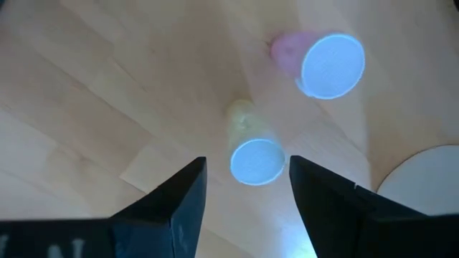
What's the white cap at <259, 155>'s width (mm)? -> roughly 25 millimetres
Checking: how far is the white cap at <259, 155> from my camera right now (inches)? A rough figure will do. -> roughly 4 inches
